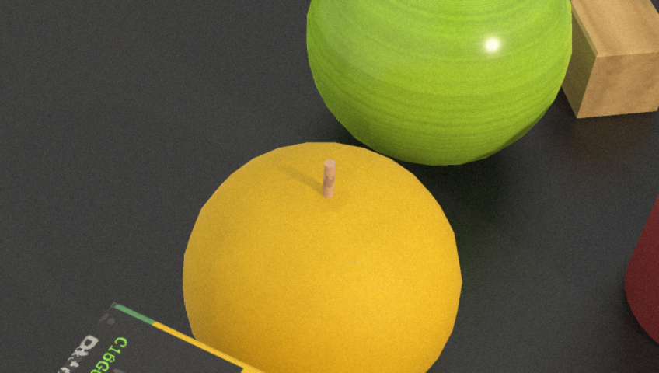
Between the surface at (421, 301) and the surface at (141, 289), the one closer to the camera is the surface at (421, 301).
Measured from the camera, the farther of the surface at (304, 258) and the surface at (609, 8) is the surface at (609, 8).
The block @ (613, 57) sits 32.1cm from the camera.
The depth of the surface at (176, 294) exceeds that of the surface at (250, 368) by 9.7cm.
Along the camera's viewing axis, the surface at (517, 96) is 28.1cm out.
A straight line from the block @ (613, 57) to the surface at (176, 294) would be 15.4cm long.
